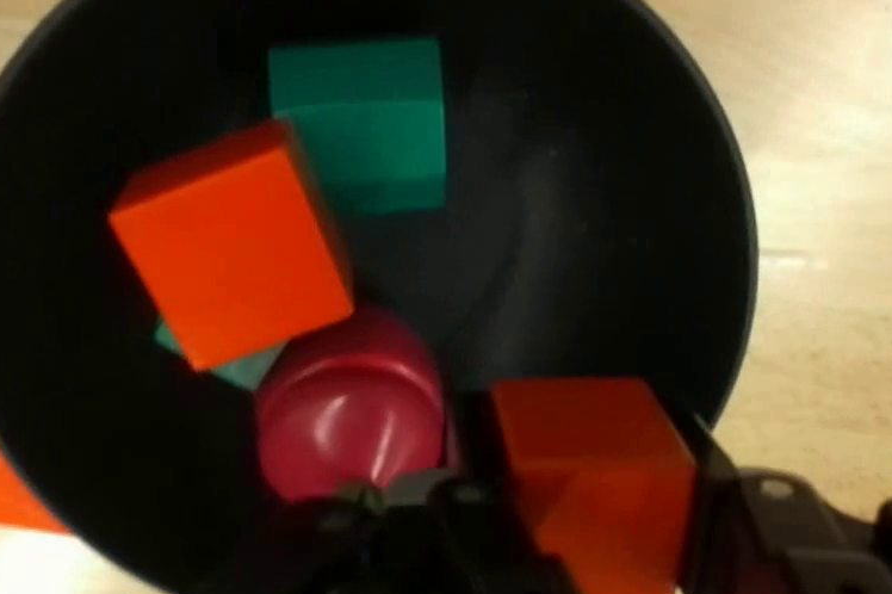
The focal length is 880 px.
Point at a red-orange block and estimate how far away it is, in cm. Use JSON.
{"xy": [222, 224], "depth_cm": 16.8}
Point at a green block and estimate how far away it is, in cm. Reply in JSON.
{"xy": [355, 93], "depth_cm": 18.5}
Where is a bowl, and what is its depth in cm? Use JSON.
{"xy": [577, 268], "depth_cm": 23.8}
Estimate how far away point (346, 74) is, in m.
0.19
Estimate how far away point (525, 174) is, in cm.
23.2
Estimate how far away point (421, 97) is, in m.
0.19
